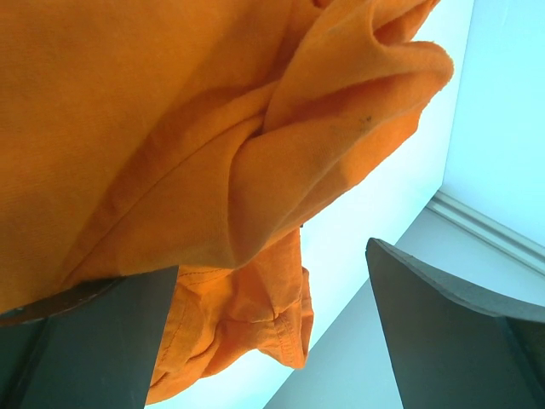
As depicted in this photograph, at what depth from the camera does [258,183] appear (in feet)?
0.312

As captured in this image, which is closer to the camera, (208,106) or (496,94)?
(208,106)

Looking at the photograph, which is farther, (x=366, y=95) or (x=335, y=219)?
(x=335, y=219)

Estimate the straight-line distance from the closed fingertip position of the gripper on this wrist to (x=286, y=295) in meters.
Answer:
0.031

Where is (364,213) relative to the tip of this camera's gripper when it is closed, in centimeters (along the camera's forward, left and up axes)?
(17.0, -8.8, 1.3)

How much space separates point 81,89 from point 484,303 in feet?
0.347

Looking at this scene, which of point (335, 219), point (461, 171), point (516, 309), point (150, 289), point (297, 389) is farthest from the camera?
point (297, 389)

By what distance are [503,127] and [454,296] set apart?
0.327 m

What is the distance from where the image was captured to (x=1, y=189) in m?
0.073

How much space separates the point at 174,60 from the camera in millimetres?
89

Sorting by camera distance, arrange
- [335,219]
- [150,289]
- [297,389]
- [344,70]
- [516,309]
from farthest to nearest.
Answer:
[297,389], [335,219], [150,289], [344,70], [516,309]

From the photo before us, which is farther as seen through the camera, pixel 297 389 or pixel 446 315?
pixel 297 389

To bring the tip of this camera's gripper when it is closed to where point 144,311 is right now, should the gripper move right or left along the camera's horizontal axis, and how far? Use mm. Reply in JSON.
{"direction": "left", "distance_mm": 43}

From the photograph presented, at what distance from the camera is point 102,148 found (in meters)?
0.084

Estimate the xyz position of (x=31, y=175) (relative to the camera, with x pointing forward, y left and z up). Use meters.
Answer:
(0.076, 0.056, 0.008)

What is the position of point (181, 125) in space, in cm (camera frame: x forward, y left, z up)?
(9.4, 2.6, 2.4)

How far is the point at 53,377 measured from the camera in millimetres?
67

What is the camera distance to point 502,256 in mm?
491

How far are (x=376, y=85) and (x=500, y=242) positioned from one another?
50.2 cm

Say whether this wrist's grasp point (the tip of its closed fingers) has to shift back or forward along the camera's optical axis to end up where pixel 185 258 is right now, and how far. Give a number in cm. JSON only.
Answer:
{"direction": "back", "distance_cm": 5.5}

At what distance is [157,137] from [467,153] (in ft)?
1.366

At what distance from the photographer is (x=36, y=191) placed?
77 millimetres

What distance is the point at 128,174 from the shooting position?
0.090 m

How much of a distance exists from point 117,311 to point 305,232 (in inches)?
6.76

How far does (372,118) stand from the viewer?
100 mm

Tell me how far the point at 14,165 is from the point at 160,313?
7.4cm

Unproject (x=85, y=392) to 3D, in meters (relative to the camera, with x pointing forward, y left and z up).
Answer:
(0.079, 0.045, -0.044)
